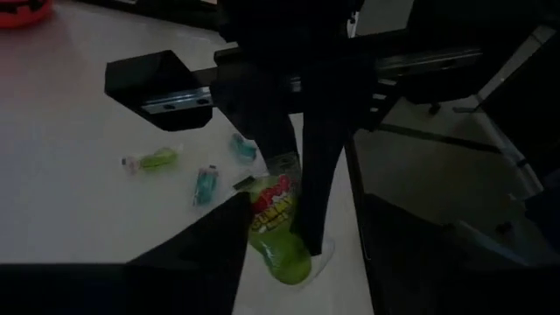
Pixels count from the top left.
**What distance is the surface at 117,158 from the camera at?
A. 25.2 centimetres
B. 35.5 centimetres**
B.

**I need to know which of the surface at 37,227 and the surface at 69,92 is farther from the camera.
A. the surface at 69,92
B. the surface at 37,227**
A.

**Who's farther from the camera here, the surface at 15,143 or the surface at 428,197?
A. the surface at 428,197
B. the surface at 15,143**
A.

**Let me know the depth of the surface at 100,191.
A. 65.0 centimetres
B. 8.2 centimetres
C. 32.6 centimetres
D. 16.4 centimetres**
C.

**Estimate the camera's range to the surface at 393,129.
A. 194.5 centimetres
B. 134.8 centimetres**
A.

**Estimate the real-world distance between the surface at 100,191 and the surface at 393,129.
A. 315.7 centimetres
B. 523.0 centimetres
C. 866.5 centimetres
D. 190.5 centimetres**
D.

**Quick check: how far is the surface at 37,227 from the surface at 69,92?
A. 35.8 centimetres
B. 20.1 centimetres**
B.

